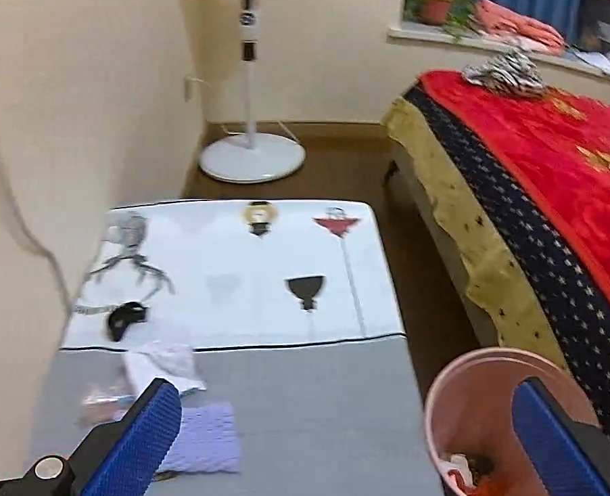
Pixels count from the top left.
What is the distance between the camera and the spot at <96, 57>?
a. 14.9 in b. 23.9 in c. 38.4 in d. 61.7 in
b

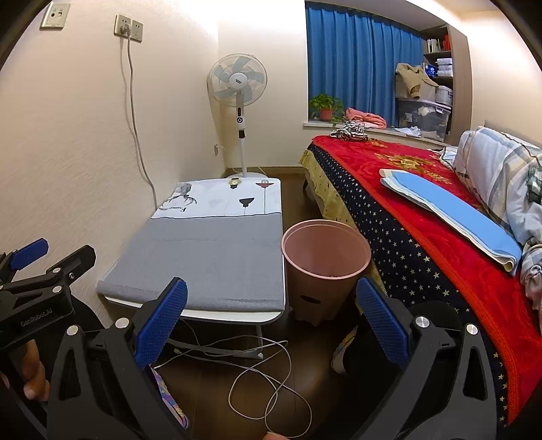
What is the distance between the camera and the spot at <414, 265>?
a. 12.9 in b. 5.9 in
a

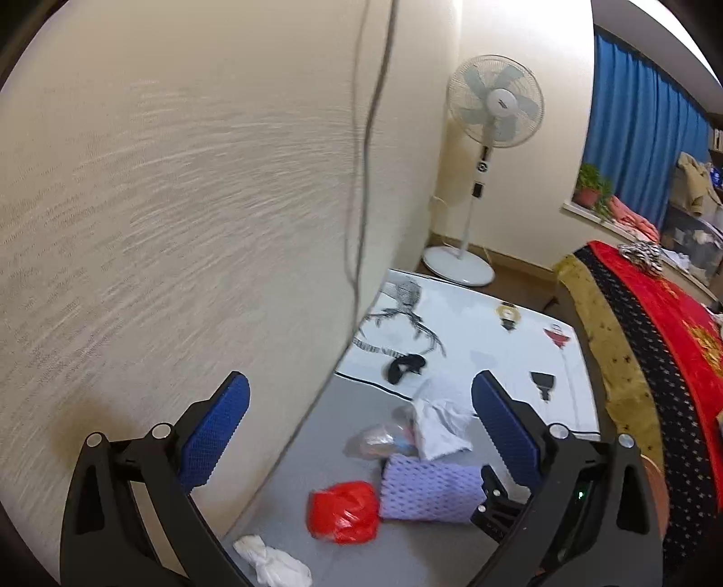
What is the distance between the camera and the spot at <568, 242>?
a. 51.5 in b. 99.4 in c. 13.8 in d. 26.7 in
a

